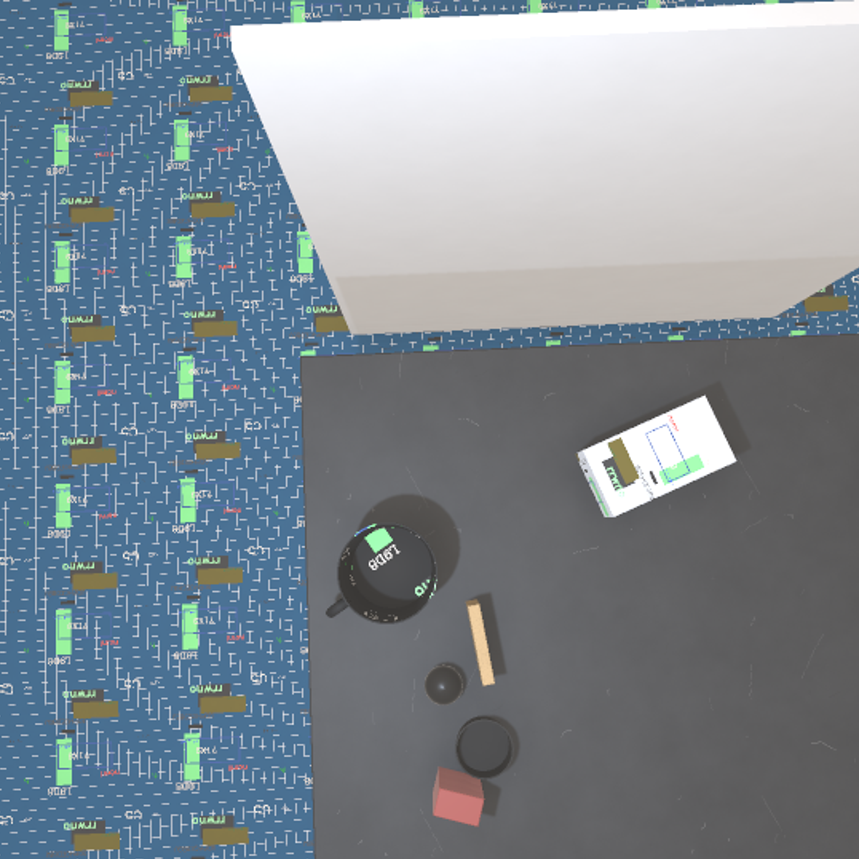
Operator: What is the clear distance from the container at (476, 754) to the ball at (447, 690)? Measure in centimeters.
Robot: 2.6 cm
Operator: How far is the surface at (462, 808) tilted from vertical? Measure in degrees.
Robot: 90 degrees
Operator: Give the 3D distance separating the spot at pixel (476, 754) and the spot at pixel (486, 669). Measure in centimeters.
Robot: 10.7 cm
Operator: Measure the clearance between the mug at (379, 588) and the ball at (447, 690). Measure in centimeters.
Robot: 6.6 cm
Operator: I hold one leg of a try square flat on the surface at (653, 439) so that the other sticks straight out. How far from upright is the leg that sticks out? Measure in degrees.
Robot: 0 degrees
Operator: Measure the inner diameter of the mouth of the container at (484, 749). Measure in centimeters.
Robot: 5.6 cm
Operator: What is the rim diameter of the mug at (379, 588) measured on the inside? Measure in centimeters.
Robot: 9.2 cm
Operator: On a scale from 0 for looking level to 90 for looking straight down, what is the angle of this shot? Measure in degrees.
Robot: 84 degrees
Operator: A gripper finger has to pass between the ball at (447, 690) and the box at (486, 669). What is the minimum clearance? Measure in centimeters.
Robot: 1.9 cm
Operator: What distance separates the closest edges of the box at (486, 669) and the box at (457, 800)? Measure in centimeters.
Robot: 10.0 cm
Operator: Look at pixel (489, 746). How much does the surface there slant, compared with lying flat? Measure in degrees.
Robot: 0 degrees
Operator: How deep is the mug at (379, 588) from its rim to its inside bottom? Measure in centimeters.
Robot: 10.9 cm
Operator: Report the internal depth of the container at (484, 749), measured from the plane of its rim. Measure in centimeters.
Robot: 2.1 cm
